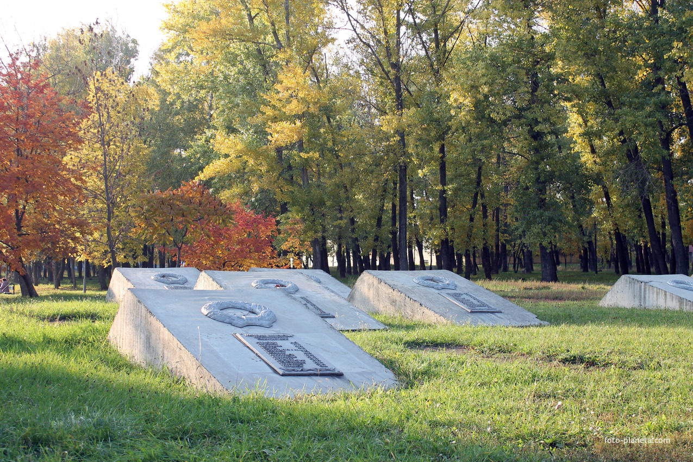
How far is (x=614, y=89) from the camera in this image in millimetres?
21094

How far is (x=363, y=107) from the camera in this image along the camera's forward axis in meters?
28.5

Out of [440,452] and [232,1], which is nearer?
[440,452]

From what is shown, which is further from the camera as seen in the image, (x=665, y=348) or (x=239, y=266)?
(x=239, y=266)

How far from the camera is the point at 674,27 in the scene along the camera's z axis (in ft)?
63.1

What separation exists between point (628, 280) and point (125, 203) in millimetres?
16825

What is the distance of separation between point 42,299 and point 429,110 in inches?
599

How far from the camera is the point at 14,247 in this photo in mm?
14875

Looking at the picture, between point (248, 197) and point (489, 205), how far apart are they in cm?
1186

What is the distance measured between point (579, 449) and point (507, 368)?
98.5 inches

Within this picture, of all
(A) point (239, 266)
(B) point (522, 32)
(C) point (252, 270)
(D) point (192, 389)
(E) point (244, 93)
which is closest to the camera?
(D) point (192, 389)

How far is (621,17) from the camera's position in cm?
2231

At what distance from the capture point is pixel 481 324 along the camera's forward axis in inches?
418

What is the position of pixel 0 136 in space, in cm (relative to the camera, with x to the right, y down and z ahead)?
(-818, -224, 1390)

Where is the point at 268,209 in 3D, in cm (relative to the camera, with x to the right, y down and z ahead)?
(-408, -112, 3061)

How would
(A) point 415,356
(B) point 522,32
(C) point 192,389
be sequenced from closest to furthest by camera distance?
(C) point 192,389
(A) point 415,356
(B) point 522,32

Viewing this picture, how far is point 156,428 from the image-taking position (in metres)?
4.25

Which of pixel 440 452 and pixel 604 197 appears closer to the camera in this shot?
pixel 440 452

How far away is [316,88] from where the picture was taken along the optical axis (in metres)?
23.7

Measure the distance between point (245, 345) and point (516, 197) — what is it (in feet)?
58.8

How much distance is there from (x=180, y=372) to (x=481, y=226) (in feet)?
83.4

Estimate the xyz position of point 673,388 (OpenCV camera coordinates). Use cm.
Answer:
(332, 160, 597)

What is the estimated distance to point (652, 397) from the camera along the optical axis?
5.65 m
